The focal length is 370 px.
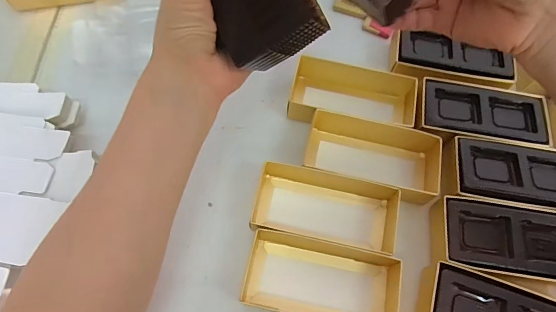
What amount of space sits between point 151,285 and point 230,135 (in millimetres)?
156

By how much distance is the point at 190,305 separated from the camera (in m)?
0.28

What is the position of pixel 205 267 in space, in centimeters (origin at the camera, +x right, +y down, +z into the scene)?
(-6.0, 9.2, 29.7)

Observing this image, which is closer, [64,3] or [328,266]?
[328,266]

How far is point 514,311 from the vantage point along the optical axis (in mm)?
263

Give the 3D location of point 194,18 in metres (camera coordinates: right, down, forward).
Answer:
(-0.052, -0.085, 0.235)

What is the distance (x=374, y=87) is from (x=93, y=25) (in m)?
0.29

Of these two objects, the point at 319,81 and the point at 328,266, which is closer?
the point at 328,266

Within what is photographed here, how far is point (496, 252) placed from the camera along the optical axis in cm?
28.6

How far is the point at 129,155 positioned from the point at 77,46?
0.21 meters

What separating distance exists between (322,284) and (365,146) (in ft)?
0.46

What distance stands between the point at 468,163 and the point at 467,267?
0.09 meters

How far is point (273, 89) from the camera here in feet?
1.21

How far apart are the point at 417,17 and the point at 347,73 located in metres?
0.10

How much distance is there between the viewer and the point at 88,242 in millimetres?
217

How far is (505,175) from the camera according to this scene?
31.1cm

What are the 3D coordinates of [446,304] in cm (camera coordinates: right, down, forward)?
(12.4, 11.0, 26.4)

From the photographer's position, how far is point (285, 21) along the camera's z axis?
0.24 metres

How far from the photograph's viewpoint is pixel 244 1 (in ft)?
0.78

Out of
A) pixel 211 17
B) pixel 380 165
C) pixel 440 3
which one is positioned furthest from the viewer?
pixel 380 165

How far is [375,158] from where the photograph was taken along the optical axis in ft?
1.15

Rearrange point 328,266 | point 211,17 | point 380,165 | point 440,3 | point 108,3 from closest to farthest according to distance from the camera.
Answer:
point 211,17 < point 440,3 < point 328,266 < point 380,165 < point 108,3
